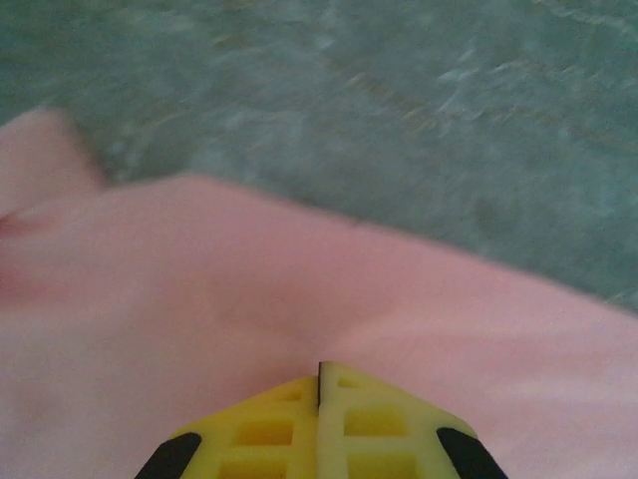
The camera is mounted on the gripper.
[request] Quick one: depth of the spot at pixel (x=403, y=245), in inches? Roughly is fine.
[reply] 4in
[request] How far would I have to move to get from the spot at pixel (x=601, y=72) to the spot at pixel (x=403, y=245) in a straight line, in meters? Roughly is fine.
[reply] 0.08m
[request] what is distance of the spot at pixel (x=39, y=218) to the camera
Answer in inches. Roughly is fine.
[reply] 4in
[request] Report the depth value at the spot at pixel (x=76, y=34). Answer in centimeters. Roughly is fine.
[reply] 9cm
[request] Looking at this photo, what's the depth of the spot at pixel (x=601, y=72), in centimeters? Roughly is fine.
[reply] 12cm
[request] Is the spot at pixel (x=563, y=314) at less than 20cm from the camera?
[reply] yes
